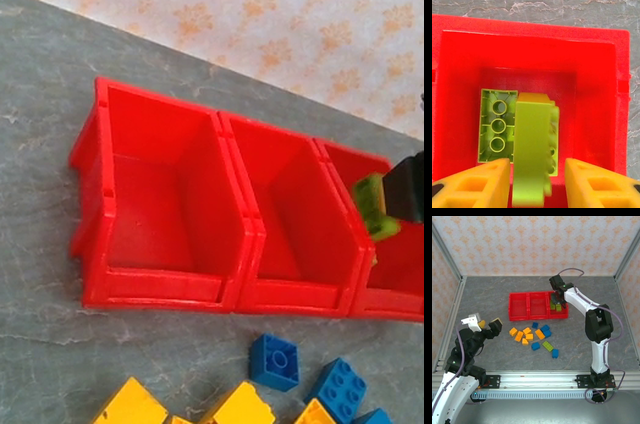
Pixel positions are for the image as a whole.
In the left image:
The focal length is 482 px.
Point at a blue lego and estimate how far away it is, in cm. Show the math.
Pixel: (275, 360)
Edge pixels: (249, 362), (298, 362)
Apparent size = 298 - 249 = 49 px
True size ~ 3.9 cm
Distance from the camera = focal length * true size / apparent size = 482 * 3.9 / 49 = 38.4 cm
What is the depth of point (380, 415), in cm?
36.8
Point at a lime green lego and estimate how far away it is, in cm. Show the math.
Pixel: (374, 205)
Edge pixels: (364, 178), (386, 238)
Apparent size = sqrt((386 - 364)**2 + (238 - 178)**2) = 64 px
True size ~ 6.5 cm
Distance from the camera = focal length * true size / apparent size = 482 * 6.5 / 64 = 49.0 cm
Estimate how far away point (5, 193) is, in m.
0.38
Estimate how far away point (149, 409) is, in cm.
28.7
